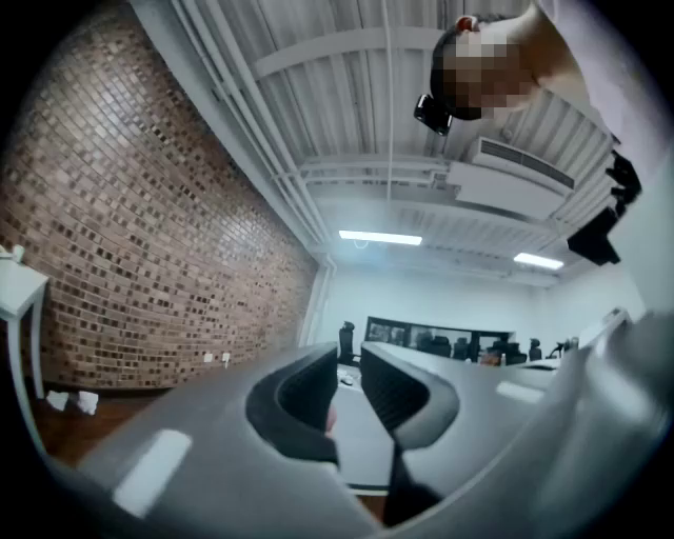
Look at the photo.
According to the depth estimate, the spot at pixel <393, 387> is 7.1cm from the camera.
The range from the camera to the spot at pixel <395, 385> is 7.0cm.
